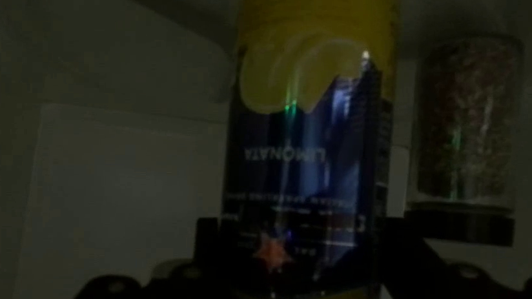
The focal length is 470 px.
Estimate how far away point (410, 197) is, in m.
0.214
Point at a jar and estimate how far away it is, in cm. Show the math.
Pixel: (467, 126)
Edges: (458, 241), (476, 35)
Apparent size = sqrt((476 - 458)**2 + (241 - 35)**2) = 207 px
Actual size ~ 8.6 cm
Distance = focal length * actual size / apparent size = 470 * 8.6 / 207 = 19.5 cm
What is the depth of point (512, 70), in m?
0.199
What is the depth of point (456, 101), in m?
0.201
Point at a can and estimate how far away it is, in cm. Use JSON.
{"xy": [308, 153], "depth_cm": 14.3}
